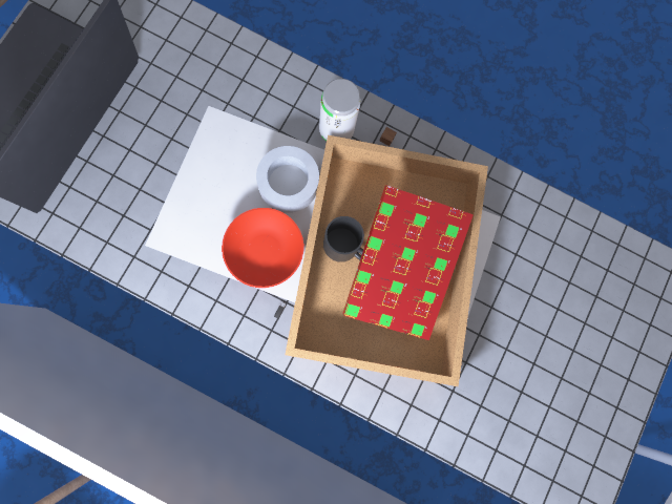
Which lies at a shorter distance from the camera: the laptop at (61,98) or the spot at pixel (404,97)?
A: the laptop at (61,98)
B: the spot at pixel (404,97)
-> A
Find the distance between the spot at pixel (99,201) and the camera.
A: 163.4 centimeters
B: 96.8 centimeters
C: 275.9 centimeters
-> B
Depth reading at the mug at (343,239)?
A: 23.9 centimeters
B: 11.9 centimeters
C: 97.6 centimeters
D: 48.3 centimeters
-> C
